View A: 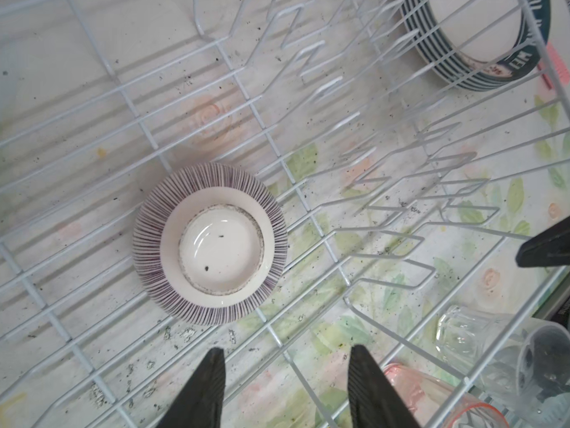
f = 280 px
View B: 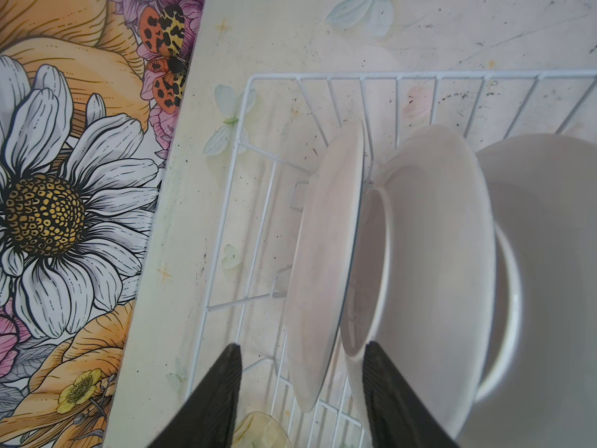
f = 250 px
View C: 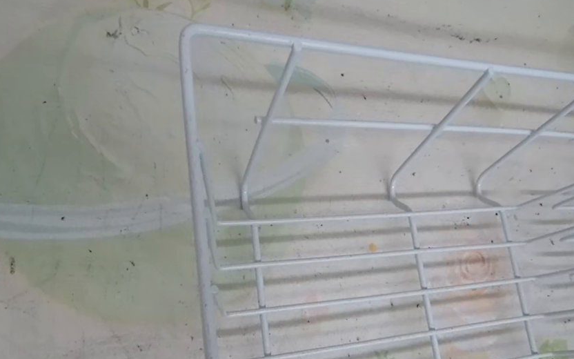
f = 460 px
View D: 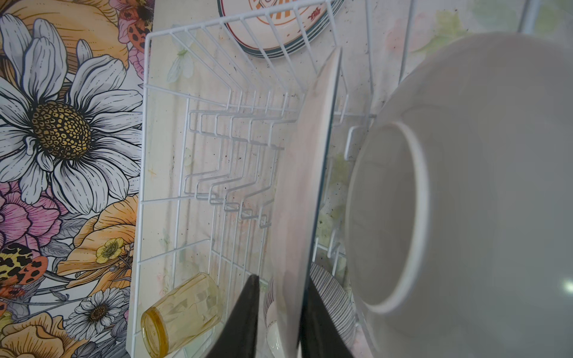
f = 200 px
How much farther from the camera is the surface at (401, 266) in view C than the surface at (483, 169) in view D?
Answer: 25.6 cm
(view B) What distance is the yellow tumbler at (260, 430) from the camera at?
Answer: 32.5 cm
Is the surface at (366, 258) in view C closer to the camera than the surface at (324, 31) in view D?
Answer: No
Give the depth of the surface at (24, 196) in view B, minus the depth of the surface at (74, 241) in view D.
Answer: -13.7 cm
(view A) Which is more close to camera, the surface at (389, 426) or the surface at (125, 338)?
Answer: The surface at (389, 426)
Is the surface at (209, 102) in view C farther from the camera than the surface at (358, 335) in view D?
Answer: Yes
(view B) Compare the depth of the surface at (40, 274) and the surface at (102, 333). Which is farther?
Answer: The surface at (102, 333)
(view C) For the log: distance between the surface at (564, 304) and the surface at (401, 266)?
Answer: 15.3 cm
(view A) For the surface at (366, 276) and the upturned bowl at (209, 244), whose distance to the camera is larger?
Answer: The surface at (366, 276)
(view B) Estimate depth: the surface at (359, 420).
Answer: 28.0 cm
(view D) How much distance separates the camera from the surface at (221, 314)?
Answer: 33.6 cm
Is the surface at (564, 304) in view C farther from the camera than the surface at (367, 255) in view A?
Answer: Yes
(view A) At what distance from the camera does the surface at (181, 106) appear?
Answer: 23.9 cm
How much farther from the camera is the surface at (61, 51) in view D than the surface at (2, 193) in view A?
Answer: 15.2 cm
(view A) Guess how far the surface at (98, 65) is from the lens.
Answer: 22.0 cm
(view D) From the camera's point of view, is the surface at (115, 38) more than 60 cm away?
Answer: No
